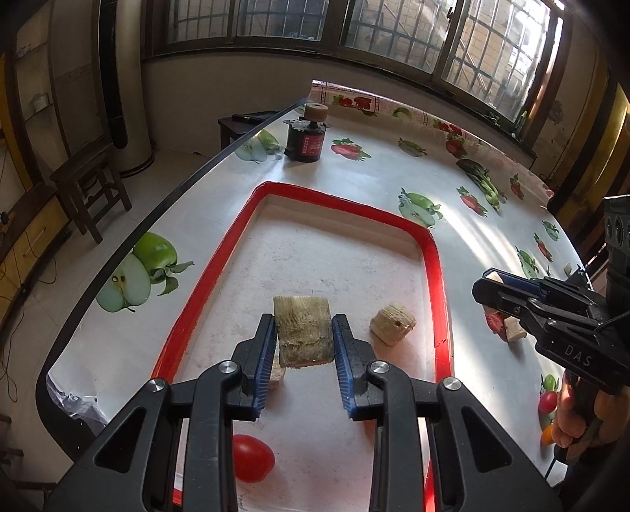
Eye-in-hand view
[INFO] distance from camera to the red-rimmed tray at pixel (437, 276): 22.1 centimeters
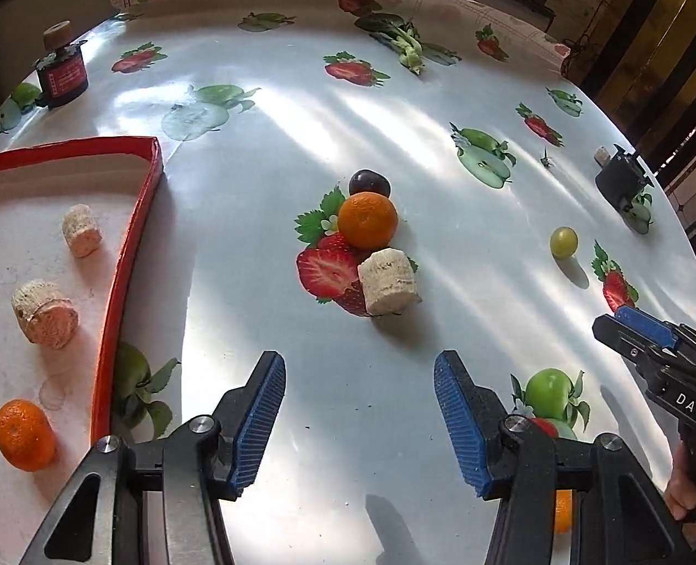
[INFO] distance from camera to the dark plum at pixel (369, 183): 21.3 centimeters
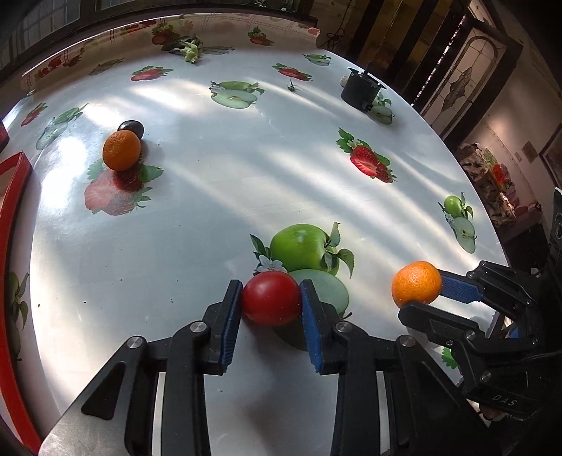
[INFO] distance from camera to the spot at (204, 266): 13.3 centimeters
